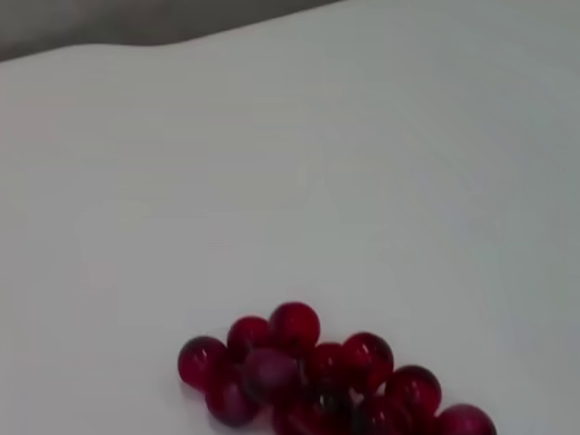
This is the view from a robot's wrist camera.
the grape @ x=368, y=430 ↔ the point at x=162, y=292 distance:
5.1 inches
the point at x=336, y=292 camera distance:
13.8 inches
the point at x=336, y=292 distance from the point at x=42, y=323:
4.7 inches
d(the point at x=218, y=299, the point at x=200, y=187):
3.1 inches
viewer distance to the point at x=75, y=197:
16.3 inches
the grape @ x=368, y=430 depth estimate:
10.2 inches
